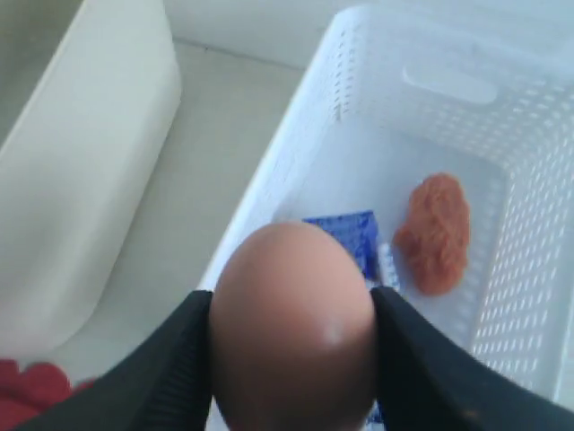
[INFO] the spot at [426, 373] range from camera: 3.0 inches
[INFO] depth reading for the brown egg at [291, 328]: 3.5 inches
[INFO] range the blue carton at [345, 235] to the brown egg at [291, 328]: 5.8 inches
[INFO] measured distance the spot at [300, 124] to the spot at [463, 363]: 6.8 inches
[INFO] camera depth of the blue carton at [345, 235]: 9.2 inches
[INFO] straight-line distance the spot at [229, 310] to the spot at [426, 373]: 1.7 inches
[INFO] lens-to-spot at [364, 18] distance: 9.6 inches
